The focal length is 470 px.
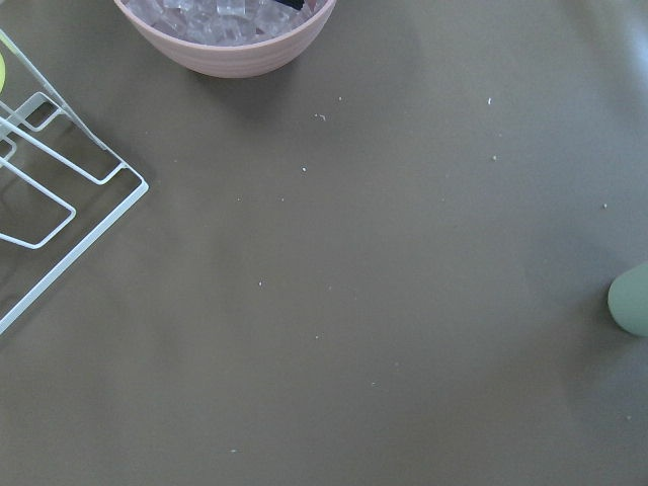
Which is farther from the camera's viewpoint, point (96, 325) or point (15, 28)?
point (15, 28)

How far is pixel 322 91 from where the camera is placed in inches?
17.63

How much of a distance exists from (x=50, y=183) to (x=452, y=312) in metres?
0.365

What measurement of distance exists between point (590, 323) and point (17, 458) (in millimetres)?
481

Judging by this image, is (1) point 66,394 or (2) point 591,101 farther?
(2) point 591,101

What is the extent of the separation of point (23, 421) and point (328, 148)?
0.335m

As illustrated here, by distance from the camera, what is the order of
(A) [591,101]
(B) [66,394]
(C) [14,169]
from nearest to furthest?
(C) [14,169] < (B) [66,394] < (A) [591,101]

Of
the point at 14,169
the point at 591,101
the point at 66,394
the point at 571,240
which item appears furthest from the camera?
the point at 591,101

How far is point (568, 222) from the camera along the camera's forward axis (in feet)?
1.431

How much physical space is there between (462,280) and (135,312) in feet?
0.916

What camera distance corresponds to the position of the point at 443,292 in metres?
0.411

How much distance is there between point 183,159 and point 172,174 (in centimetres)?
1.7

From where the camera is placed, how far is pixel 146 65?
44.0 centimetres

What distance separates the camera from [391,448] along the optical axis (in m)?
0.378

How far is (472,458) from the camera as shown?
38.1 centimetres

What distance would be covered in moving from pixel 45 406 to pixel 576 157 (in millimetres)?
513

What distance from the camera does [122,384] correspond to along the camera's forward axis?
37.4 cm

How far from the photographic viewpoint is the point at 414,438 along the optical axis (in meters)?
0.381

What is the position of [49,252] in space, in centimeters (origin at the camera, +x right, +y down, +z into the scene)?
(-23.0, 0.6, 39.3)

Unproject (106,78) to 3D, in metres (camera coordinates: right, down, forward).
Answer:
(-0.201, -0.154, 0.434)

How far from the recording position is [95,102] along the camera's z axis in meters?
0.427

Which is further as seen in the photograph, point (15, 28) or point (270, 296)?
point (15, 28)

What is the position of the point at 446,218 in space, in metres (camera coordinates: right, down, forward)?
(0.110, -0.025, 0.427)
